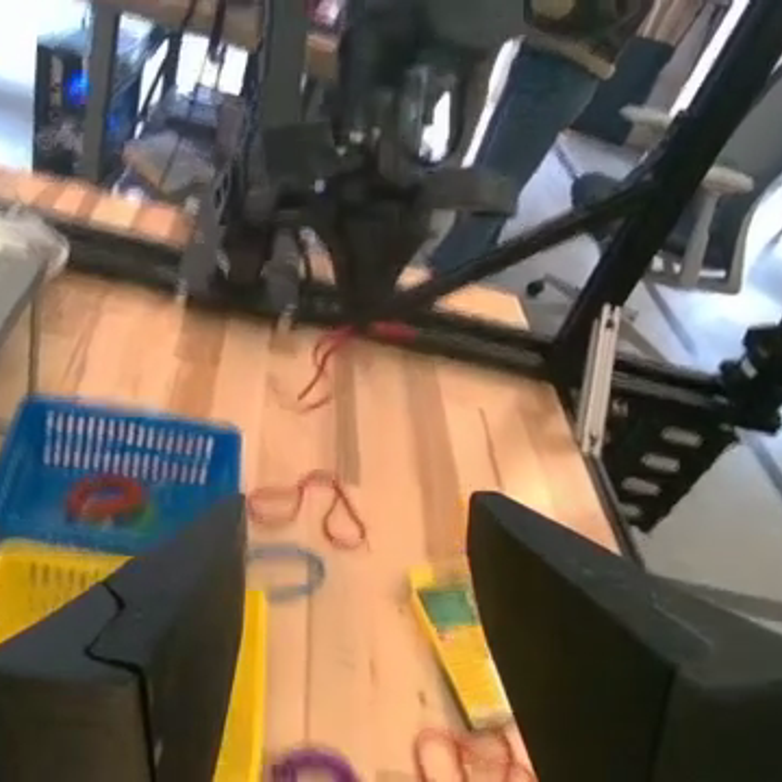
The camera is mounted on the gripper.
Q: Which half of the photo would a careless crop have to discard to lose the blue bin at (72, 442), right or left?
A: Left.
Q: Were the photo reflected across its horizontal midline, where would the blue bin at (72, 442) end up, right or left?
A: Left.
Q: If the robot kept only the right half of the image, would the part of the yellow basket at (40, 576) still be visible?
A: No.
